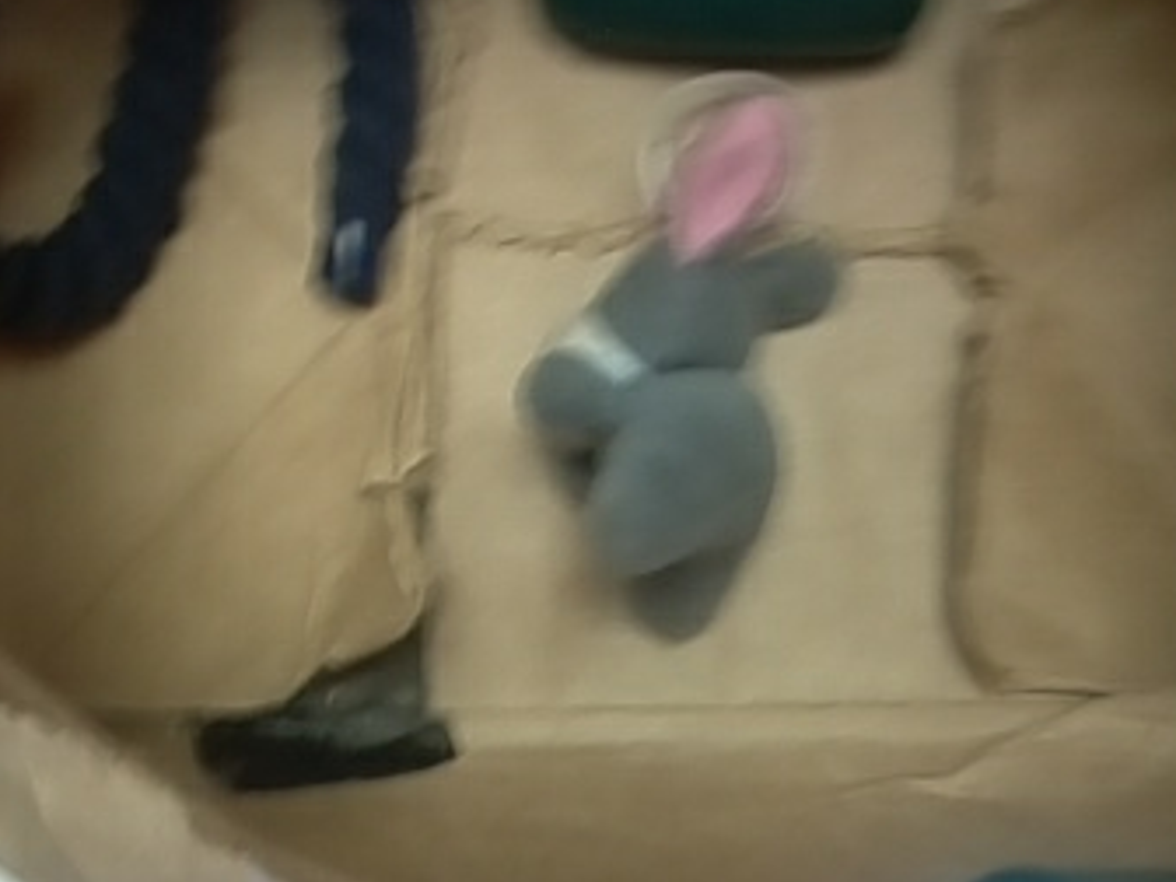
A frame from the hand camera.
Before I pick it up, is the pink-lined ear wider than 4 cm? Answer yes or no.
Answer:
no
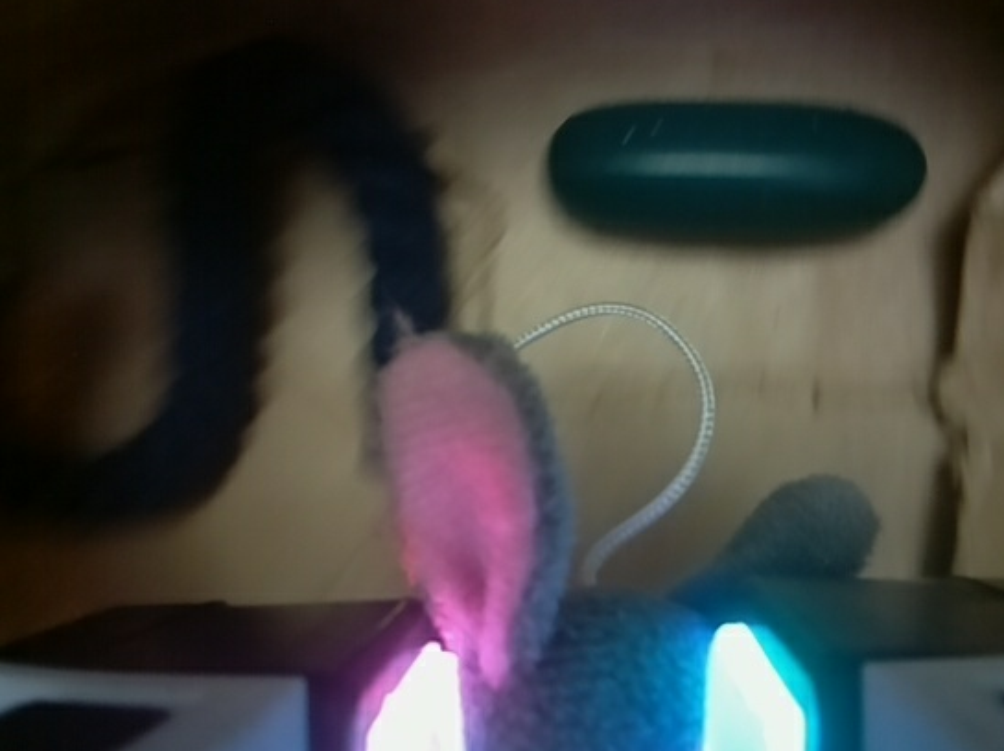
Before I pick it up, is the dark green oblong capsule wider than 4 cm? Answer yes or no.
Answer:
no
